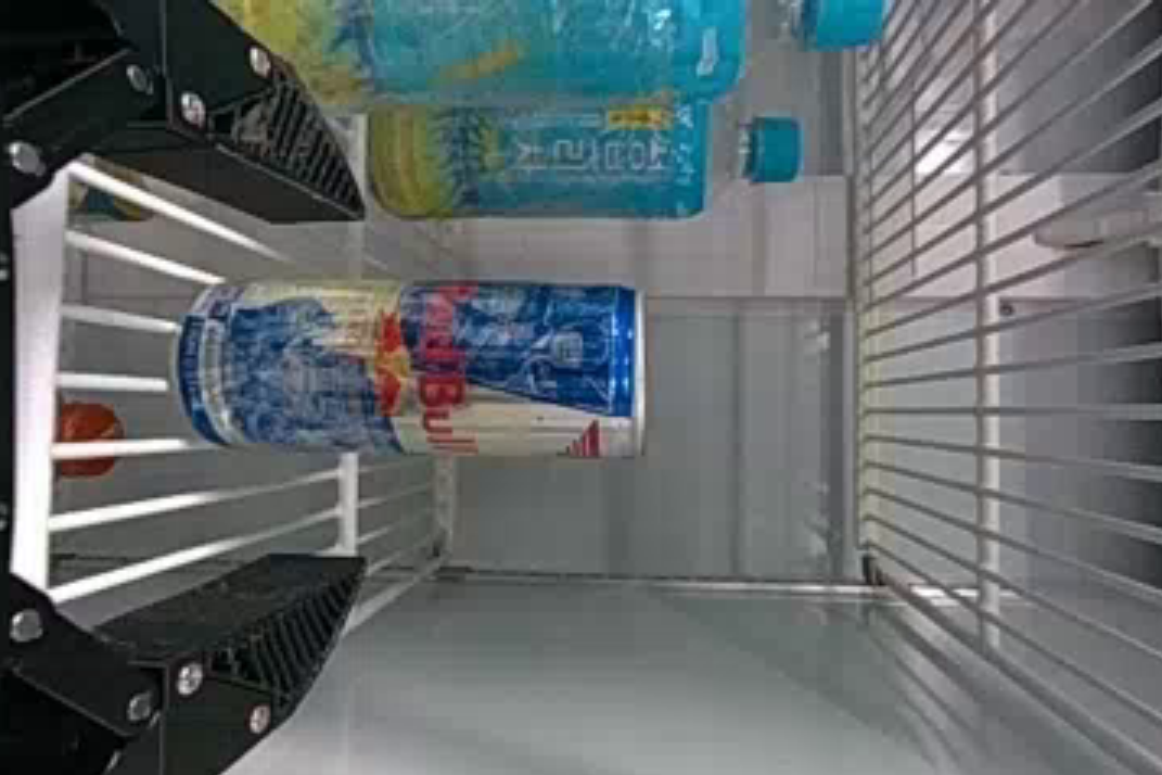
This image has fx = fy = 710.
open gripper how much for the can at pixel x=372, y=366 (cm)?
I'd say 4.8cm.

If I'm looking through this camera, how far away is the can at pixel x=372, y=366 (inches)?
Roughly 7.7in from the viewpoint.

